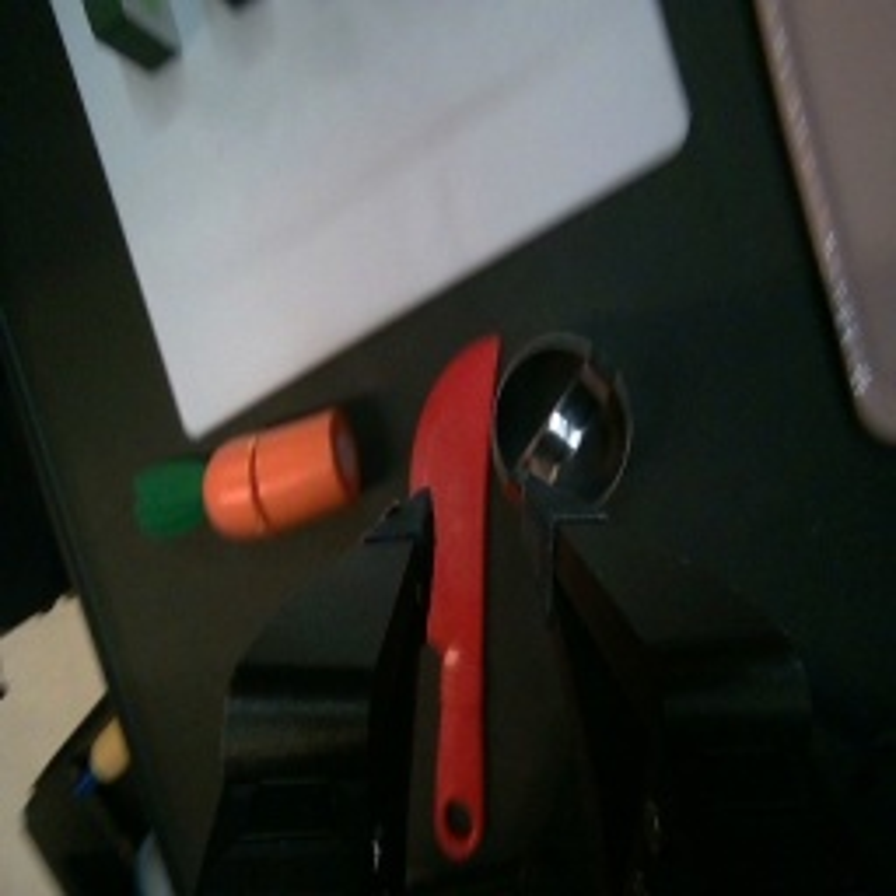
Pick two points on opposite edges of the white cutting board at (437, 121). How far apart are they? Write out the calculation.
Actual size ~ 28.3 cm
Edge pixels: (123, 219), (668, 50)
Size in the image = sqrt((668 - 123)**2 + (219 - 50)**2) = 571 px
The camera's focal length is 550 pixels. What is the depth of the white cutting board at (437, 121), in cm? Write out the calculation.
Distance from the camera = focal length * actual size / size in the image = 550 * 28.3 / 571 = 27.3 cm
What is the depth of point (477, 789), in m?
0.272
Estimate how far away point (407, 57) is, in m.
0.253
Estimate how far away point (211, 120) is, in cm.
28.1
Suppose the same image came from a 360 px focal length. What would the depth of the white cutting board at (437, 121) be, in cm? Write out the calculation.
Distance from the camera = focal length * actual size / size in the image = 360 * 28.3 / 571 = 17.8 cm
